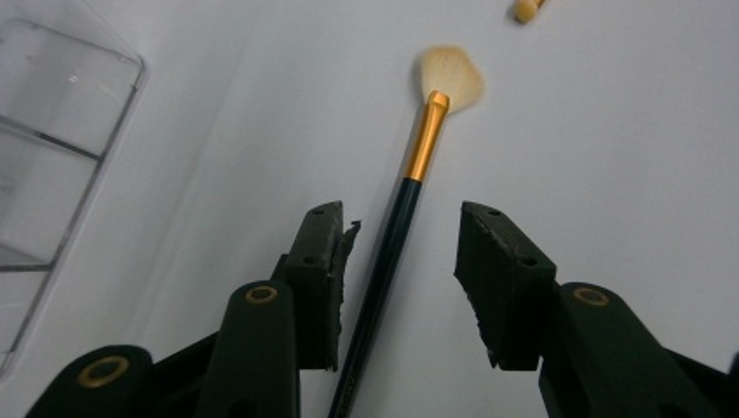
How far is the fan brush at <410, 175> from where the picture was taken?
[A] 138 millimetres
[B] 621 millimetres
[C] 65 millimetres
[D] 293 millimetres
A
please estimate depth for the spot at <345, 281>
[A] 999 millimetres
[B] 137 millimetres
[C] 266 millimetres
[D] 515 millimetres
B
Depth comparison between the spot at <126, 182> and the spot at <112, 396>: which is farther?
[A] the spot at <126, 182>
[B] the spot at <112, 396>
A
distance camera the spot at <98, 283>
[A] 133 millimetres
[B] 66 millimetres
A
